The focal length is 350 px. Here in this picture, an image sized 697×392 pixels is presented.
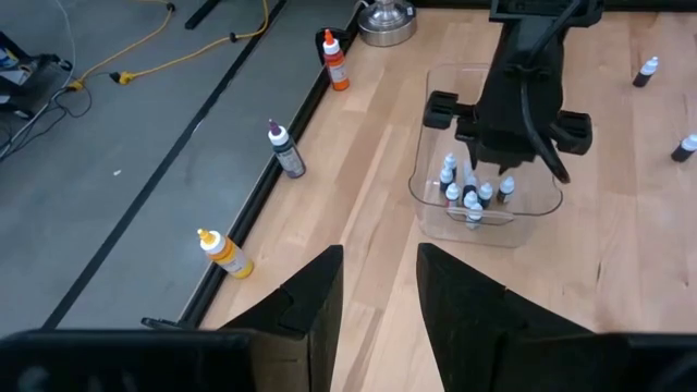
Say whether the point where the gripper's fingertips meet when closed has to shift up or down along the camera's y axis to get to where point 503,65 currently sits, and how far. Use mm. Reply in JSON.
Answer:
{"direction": "up", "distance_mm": 143}

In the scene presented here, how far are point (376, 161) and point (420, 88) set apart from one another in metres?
0.186

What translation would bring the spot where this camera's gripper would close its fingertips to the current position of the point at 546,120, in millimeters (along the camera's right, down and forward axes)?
(181, -97, 236)

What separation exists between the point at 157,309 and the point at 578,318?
1.552m

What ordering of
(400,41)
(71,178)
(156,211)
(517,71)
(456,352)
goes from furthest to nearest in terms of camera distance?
1. (71,178)
2. (156,211)
3. (400,41)
4. (517,71)
5. (456,352)

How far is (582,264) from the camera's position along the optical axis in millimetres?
440

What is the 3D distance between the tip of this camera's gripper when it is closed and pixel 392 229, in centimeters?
40.8

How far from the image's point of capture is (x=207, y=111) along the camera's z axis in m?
2.204

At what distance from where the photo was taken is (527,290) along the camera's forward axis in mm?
436

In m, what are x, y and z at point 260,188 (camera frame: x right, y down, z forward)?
(-0.149, -0.017, 0.575)

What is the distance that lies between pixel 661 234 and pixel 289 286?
0.547 meters

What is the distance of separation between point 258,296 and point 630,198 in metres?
0.528

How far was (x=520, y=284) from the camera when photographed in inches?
17.37

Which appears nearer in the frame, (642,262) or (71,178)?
(642,262)

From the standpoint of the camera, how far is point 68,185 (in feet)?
6.718

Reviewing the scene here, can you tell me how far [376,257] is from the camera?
19.50 inches

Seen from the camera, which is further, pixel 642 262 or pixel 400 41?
pixel 400 41

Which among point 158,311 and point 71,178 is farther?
point 71,178

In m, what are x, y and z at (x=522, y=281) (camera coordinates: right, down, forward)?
(0.215, 0.104, 0.442)

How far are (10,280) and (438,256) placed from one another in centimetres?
238.9

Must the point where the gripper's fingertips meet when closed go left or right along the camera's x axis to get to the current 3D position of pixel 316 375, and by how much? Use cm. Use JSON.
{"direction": "left", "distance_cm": 1.7}

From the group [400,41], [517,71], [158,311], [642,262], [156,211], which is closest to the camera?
[517,71]

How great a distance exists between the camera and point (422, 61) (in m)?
0.702

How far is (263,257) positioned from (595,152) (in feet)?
1.706

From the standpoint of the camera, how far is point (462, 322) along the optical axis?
0.244 feet

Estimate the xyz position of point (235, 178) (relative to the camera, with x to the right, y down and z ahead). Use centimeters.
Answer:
(-60.5, -11.1, 183.5)

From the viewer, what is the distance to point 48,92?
266.5cm
